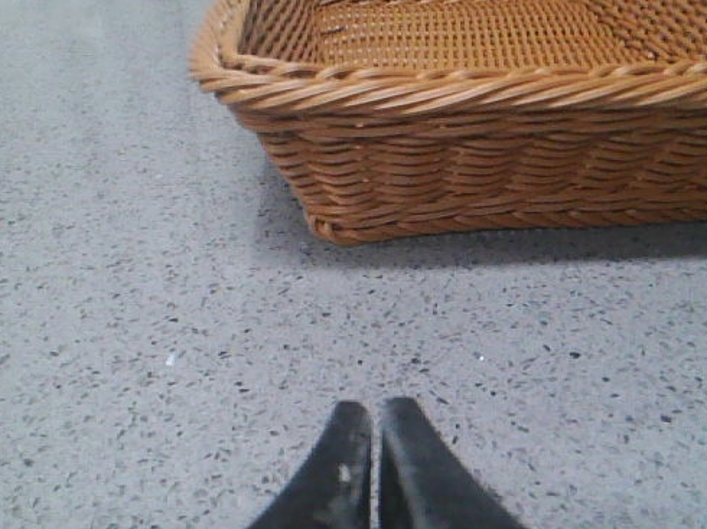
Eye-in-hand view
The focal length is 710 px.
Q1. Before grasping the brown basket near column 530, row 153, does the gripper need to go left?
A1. No

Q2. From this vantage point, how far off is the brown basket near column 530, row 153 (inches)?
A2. I'd estimate 8.1 inches.

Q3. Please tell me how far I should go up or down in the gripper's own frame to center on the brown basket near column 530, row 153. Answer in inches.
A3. Shift 1.4 inches up.

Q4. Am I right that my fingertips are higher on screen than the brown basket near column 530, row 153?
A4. No.

